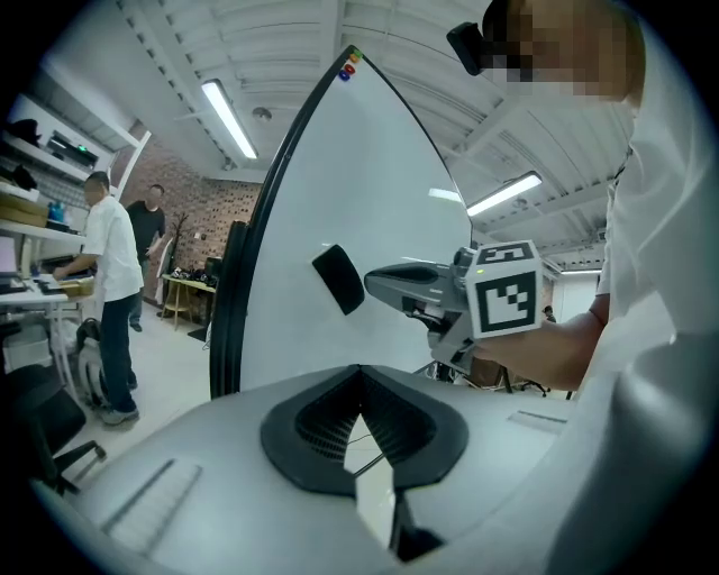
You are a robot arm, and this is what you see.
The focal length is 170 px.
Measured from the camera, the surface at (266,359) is 221 millimeters away.
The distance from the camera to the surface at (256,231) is 194 millimeters.
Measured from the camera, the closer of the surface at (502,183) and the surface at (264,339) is the surface at (264,339).
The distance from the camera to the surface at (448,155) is 1586 millimeters.
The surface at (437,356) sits 199 millimeters from the camera.
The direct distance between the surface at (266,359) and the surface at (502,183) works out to 2918 millimeters.
